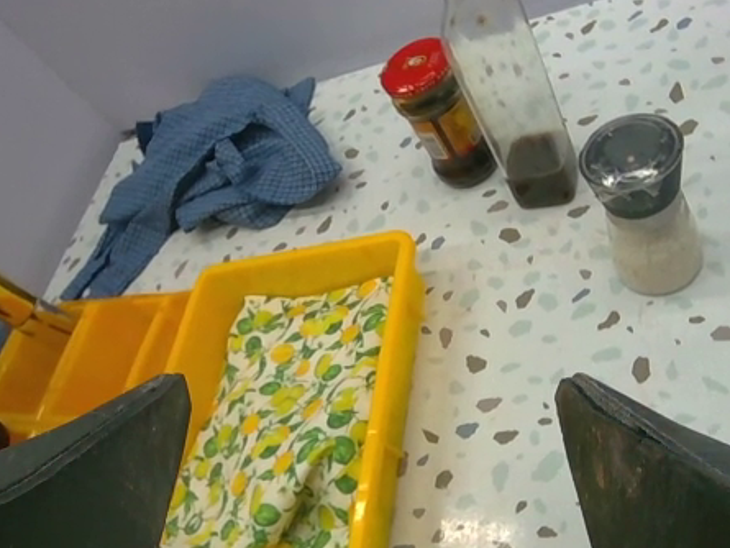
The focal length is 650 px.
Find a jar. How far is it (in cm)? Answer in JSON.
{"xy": [419, 81], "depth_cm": 53.5}
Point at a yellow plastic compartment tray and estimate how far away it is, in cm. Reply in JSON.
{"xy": [317, 271], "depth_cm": 62.0}
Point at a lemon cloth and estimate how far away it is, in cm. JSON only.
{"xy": [255, 542], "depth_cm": 47.9}
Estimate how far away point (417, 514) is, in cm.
48.7
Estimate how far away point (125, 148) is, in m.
1.06
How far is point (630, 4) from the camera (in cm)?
65.9
